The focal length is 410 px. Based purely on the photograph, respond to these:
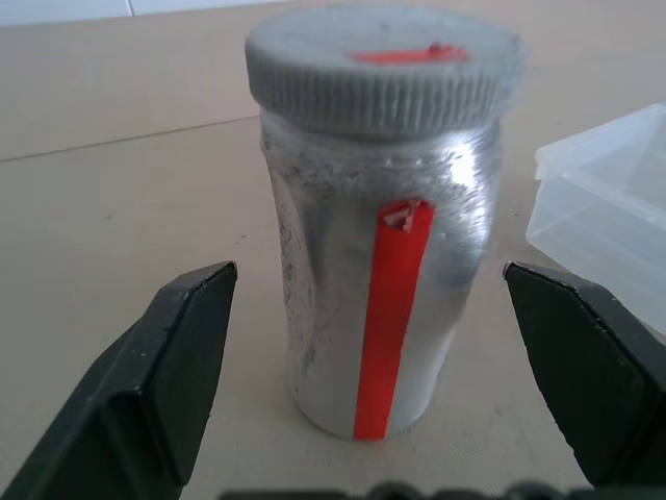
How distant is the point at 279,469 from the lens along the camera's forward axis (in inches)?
4.72

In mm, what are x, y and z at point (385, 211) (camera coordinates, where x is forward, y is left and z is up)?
(73, -9, 7)

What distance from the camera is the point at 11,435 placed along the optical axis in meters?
0.125

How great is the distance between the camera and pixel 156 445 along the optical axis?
0.207 ft

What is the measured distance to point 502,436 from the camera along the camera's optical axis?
12.6cm

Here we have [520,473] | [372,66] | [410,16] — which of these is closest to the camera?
[372,66]

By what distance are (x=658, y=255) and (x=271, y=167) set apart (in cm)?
15.1

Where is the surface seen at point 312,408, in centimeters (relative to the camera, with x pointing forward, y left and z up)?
(12.6, 0.6, -4.9)

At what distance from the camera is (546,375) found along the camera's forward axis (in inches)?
3.27

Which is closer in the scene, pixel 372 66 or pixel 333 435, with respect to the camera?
pixel 372 66

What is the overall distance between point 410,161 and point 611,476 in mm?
61

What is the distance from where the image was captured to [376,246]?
7.8cm

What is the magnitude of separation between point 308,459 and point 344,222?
3.25 inches

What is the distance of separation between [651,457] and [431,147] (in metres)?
0.058

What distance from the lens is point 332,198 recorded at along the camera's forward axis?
74 millimetres

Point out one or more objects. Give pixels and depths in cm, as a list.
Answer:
- jar (381, 282): 8.4 cm

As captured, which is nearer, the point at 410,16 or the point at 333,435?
the point at 410,16

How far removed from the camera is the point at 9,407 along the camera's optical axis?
13.2 centimetres
